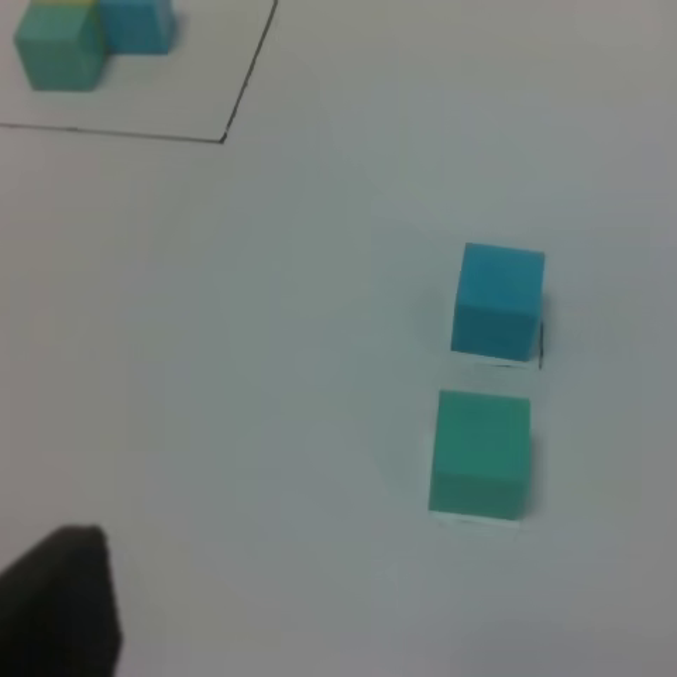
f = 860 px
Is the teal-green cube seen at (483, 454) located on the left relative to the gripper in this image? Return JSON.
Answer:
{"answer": false}
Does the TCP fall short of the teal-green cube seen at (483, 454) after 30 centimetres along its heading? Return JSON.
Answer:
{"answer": false}
